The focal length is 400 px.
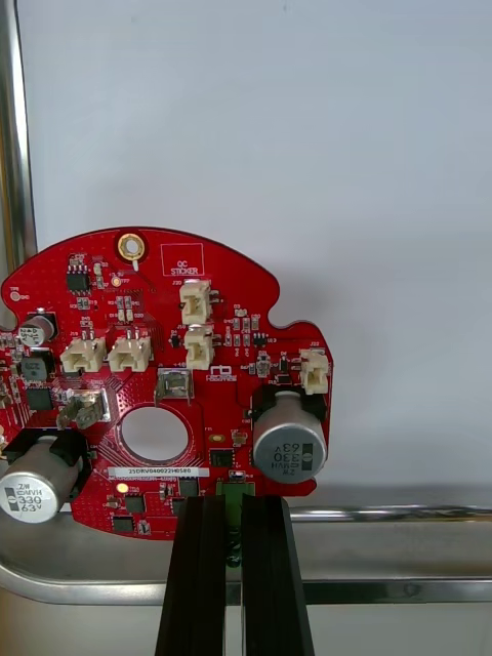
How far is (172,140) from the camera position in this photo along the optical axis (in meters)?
0.131

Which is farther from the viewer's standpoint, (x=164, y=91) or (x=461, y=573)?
(x=461, y=573)

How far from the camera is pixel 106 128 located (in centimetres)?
12.9

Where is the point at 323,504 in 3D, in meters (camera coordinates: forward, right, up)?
(0.170, 0.037, -0.079)

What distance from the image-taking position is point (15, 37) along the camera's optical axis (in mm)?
121

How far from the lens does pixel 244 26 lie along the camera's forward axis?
12.4 centimetres

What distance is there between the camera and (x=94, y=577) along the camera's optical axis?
14.1cm

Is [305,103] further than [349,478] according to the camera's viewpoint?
No

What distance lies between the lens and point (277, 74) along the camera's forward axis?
5.04 inches

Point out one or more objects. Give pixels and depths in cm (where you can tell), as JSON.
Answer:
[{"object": "tray", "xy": [411, 588], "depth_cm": 14.6}, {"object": "circuit board", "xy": [154, 390]}]

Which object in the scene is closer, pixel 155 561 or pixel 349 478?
pixel 155 561

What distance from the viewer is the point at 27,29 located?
0.121m

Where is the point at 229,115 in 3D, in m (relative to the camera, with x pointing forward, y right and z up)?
(0.130, -0.002, 0.066)

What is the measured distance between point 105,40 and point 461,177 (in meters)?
0.126

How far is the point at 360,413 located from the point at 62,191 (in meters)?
0.137

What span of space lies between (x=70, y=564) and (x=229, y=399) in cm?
9.8

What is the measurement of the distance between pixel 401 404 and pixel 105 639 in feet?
0.567

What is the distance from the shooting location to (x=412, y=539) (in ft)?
0.522
